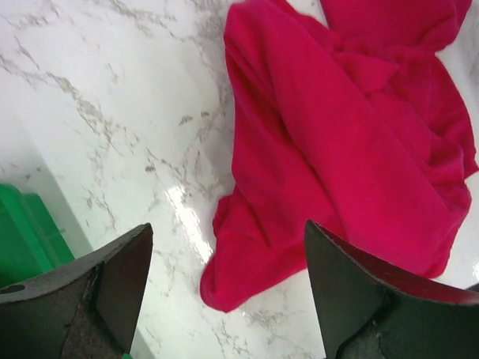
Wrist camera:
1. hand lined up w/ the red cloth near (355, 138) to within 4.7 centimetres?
No
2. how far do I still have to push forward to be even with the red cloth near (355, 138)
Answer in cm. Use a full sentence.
The forward distance from the fingertips along the gripper's pointing direction to the red cloth near (355, 138) is 10.7 centimetres.
